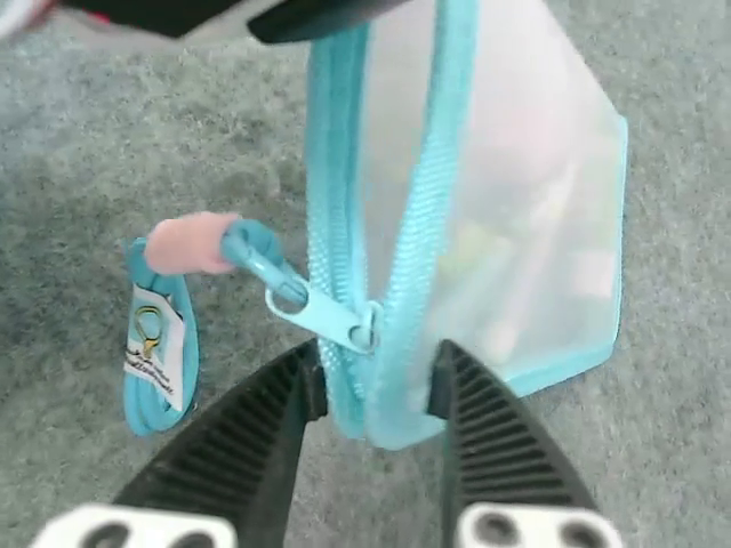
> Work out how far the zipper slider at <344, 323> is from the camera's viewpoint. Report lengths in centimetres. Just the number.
11.7
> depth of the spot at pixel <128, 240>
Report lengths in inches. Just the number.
7.8
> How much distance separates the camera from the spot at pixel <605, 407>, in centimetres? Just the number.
26.6
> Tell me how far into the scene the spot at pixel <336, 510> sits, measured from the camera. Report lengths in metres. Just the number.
0.210
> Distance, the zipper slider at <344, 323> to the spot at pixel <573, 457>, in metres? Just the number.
0.190
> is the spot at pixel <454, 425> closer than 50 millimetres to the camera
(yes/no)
no
